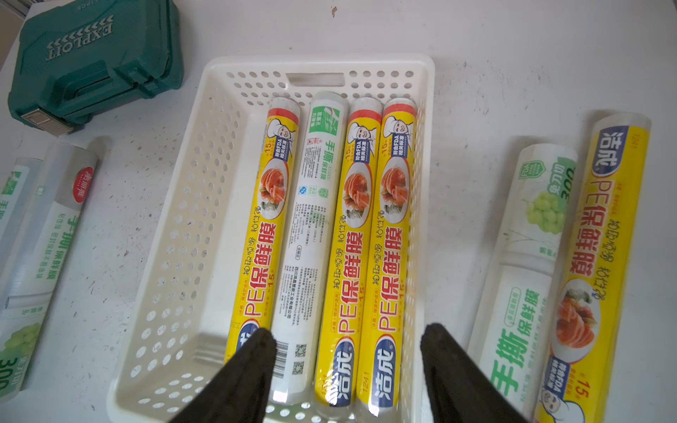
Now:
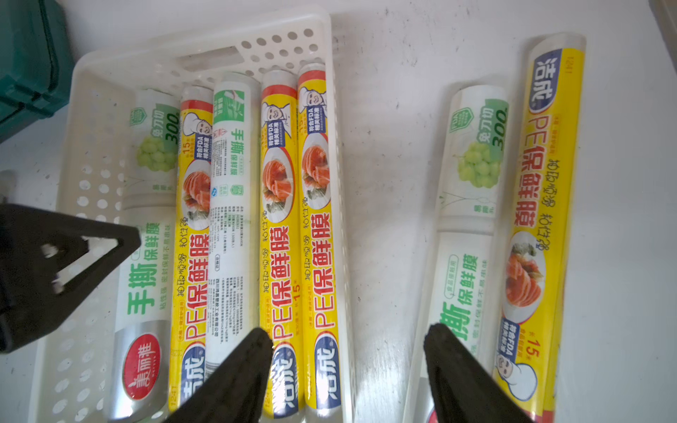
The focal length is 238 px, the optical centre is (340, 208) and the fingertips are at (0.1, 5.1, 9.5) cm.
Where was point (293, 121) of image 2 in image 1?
[376, 143]
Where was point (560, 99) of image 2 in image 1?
[624, 169]
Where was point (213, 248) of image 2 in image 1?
[295, 239]
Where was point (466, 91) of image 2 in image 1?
[538, 146]
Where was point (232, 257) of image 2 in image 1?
[312, 251]
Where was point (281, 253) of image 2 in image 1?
[354, 255]
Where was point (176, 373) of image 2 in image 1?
[234, 343]
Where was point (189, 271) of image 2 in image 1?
[256, 254]
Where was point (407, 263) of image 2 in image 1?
[460, 288]
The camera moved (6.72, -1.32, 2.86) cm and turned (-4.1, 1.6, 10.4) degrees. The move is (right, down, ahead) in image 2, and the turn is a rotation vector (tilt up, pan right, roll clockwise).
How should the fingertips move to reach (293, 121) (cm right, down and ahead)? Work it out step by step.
In image 1: (376, 143)
Lens distortion: small
Corrected for the turn = (376, 143) rotated by (4.1, -1.6, -10.4) degrees = (356, 120)
Parallax in x = 356 − 293 = 63 px
Pixels from centre = 356 − 340 = 16 px
Depth = (focal length × move right − pixels from centre × move ahead) ÷ parallax = (238 × 6.72 − 16 × 2.86) ÷ 63 = (1599.36 − 45.76) ÷ 63 = 1553.6 ÷ 63 = 24.7 cm
Right of the camera ≈ -4.9 cm
Down from the camera ≈ -8.4 cm
Offset = (right, down, depth) − fingertips = (-4.9, -8.4, 24.7) − (0.1, 5.1, 9.5) = (-5.0, -13.5, 15.2) cm
Between the fingers? no
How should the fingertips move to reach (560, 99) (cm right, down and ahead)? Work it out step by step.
In image 1: (624, 169)
Lens distortion: small
Corrected for the turn = (624, 169) rotated by (4.1, -1.6, -10.4) degrees = (601, 103)
Parallax in x = 601 − 560 = 41 px
Pixels from centre = 601 − 340 = 261 px
Depth = (focal length × move right − pixels from centre × move ahead) ÷ parallax = (238 × 6.72 − 261 × 2.86) ÷ 41 = (1599.36 − 746.46) ÷ 41 = 852.9 ÷ 41 = 20.8 cm
Right of the camera ≈ 19.3 cm
Down from the camera ≈ -8.9 cm
Offset = (right, down, depth) − fingertips = (19.3, -8.9, 20.8) − (0.1, 5.1, 9.5) = (19.2, -14.0, 11.3) cm
Between the fingers? no
